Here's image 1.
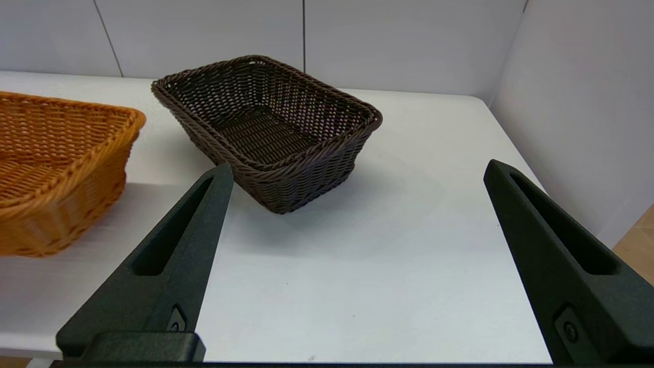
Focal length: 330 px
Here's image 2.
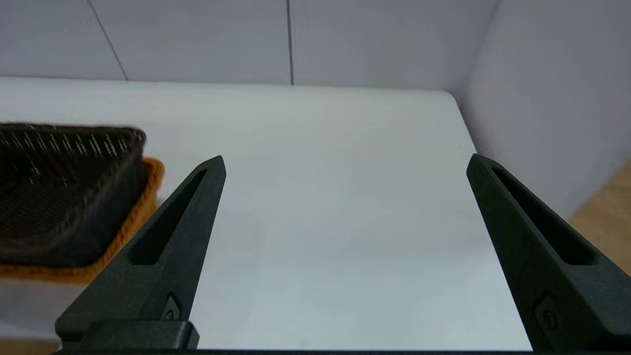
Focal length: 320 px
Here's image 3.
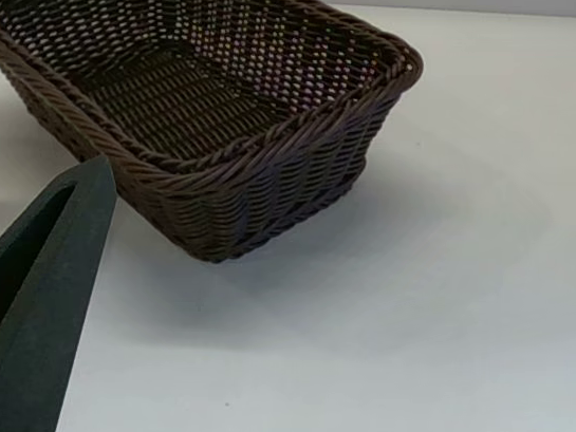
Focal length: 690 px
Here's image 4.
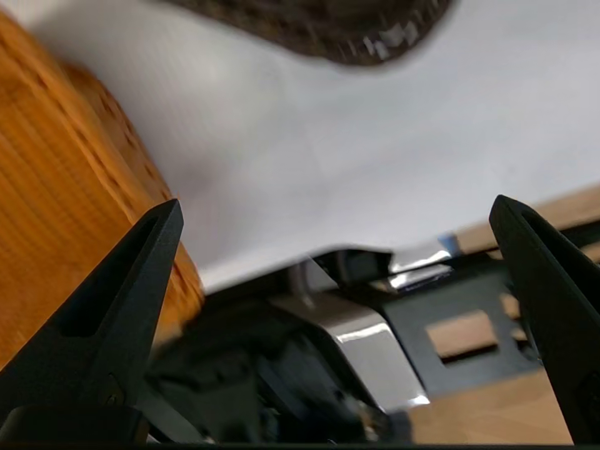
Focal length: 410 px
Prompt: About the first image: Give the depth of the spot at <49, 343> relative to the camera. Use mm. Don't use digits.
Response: Two hundred ninety-five millimetres

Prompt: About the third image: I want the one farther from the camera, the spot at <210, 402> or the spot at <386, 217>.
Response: The spot at <386, 217>

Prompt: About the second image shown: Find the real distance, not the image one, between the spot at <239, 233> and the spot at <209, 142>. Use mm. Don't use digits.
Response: Two hundred twenty-five millimetres

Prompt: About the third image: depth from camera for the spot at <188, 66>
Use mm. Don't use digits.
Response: Five hundred ninety-six millimetres

